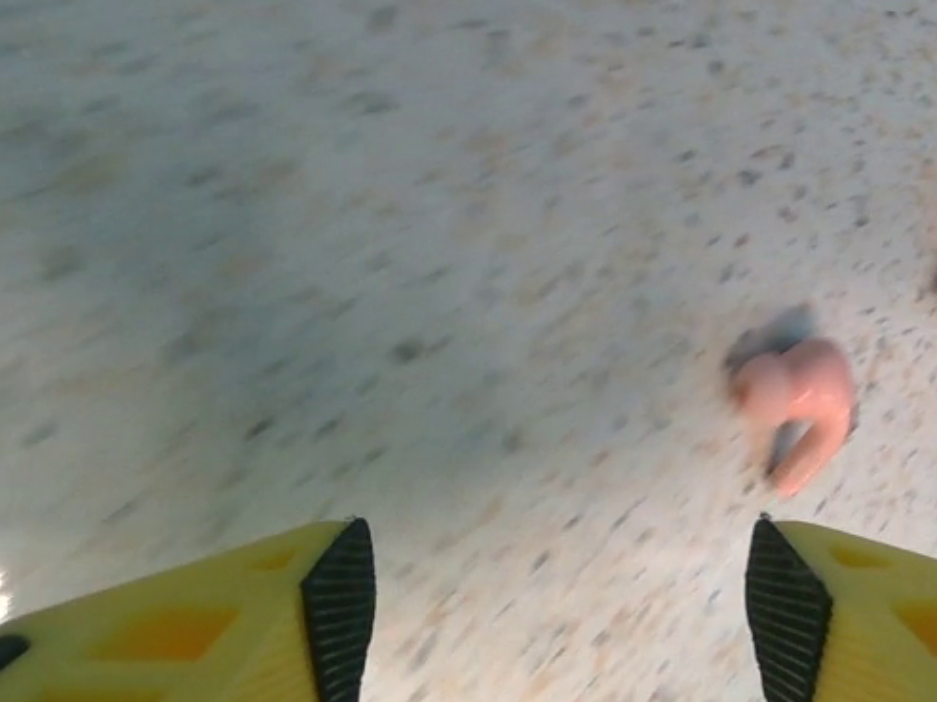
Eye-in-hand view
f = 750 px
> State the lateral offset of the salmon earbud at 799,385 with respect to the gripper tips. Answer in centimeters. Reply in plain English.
The horizontal offset in the image from the tool tip to the salmon earbud at 799,385 is 5 centimeters to the right.
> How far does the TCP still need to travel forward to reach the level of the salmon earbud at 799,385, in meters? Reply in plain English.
The approach-axis offset between the TCP and the salmon earbud at 799,385 is 0.05 meters.
